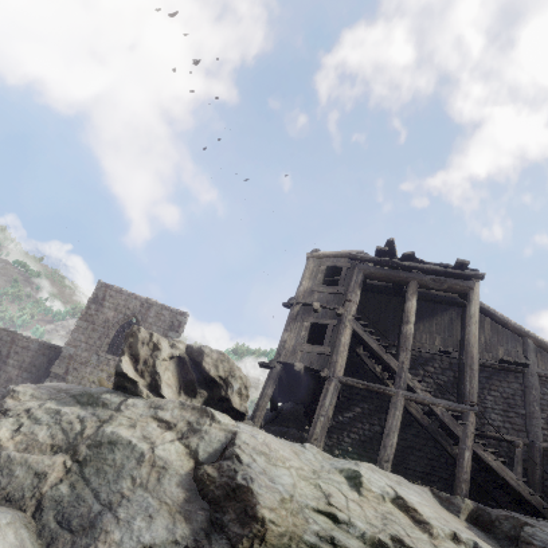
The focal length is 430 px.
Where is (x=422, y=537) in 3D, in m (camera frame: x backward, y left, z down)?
(-8.66, -3.12, 5.59)

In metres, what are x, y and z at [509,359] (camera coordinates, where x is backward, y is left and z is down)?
(-16.72, -9.15, 3.43)

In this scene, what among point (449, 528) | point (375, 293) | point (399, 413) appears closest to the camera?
point (449, 528)

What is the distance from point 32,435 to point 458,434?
12865mm

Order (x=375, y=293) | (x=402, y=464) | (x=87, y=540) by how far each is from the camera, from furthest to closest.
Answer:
1. (x=375, y=293)
2. (x=402, y=464)
3. (x=87, y=540)

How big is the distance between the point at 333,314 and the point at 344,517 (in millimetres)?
9407

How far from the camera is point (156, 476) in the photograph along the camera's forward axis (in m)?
8.91

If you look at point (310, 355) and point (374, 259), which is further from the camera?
point (374, 259)

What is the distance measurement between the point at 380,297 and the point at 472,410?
266 inches

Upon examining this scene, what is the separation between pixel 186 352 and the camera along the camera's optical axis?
498 inches

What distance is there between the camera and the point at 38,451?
10342 mm

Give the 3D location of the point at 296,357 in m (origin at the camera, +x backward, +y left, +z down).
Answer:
(-16.42, -0.86, 3.35)

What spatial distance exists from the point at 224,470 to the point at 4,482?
5.25 meters

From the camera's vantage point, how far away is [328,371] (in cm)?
1563

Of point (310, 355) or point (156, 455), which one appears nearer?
point (156, 455)

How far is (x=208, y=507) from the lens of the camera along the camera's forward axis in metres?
8.25

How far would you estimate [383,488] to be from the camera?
994 cm

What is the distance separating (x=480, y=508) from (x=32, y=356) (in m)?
24.5

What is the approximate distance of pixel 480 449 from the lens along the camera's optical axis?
534 inches

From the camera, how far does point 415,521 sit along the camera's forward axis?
30.0ft

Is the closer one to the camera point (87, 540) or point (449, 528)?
point (87, 540)

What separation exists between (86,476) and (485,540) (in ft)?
31.1

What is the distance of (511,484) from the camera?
12.9m
